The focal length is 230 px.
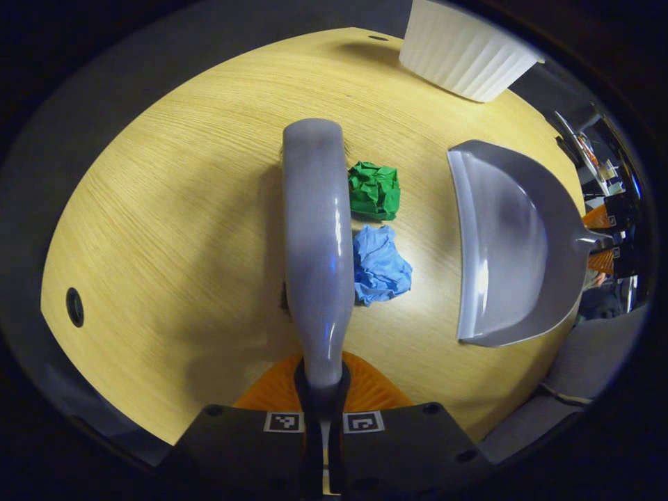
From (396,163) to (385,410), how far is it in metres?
0.204

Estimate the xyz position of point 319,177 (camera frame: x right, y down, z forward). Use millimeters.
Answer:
(-7, -41, 104)

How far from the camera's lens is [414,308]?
0.176 m

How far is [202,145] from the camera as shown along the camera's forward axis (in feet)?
0.517

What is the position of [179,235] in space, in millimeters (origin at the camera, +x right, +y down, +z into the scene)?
(-129, -15, 154)

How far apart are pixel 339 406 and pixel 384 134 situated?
0.237 m

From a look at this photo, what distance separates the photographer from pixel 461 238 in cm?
18.8

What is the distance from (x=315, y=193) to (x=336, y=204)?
12 millimetres

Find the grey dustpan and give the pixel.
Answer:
[513, 243]

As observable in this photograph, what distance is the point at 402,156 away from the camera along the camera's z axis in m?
0.186

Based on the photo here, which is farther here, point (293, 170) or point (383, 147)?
point (383, 147)

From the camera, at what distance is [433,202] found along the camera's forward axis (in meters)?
0.186

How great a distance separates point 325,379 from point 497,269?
211 mm

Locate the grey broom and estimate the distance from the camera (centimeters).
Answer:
(318, 243), 10.1 centimeters

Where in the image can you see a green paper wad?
(375, 189)

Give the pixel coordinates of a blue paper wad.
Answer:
(380,264)

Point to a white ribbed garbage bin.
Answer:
(465, 52)

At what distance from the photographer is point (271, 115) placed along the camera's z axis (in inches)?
6.66

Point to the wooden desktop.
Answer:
(176, 209)

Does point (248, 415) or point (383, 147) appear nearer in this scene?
point (248, 415)

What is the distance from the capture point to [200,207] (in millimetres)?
158

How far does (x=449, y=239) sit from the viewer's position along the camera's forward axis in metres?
0.186
